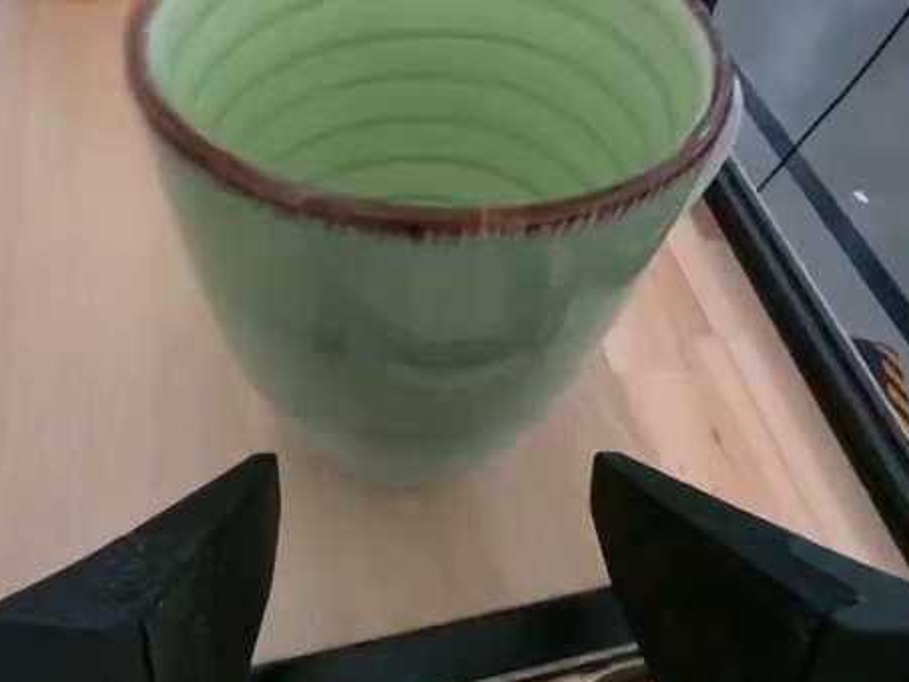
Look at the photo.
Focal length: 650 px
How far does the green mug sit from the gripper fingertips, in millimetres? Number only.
72
